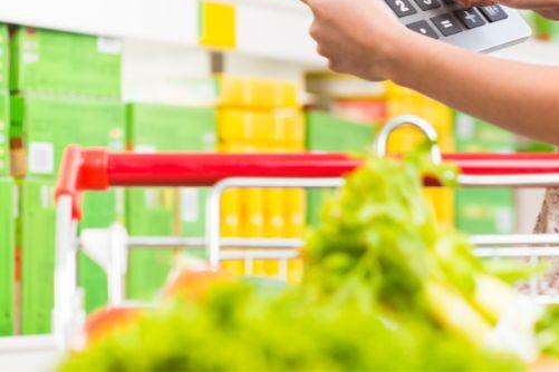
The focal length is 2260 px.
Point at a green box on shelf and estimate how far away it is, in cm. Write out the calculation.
Position in the image: (36, 254)
Edges: (36, 178), (36, 333)
Size in pixels = 333 - 178 = 155 px
True size ~ 19.9 cm
Distance from the camera = focal length * true size / size in pixels = 2260 * 19.9 / 155 = 290.2 cm
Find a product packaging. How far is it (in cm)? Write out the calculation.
Position in the image: (65, 64)
Edges: (10, 57), (121, 70)
Size in pixels = sqrt((121 - 10)**2 + (70 - 57)**2) = 112 px
True size ~ 14.7 cm
Distance from the camera = focal length * true size / size in pixels = 2260 * 14.7 / 112 = 296.6 cm
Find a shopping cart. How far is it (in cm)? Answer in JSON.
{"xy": [331, 177], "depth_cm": 187.9}
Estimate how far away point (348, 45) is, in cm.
202.6
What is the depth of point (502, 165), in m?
1.86
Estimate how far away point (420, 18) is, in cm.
214.8
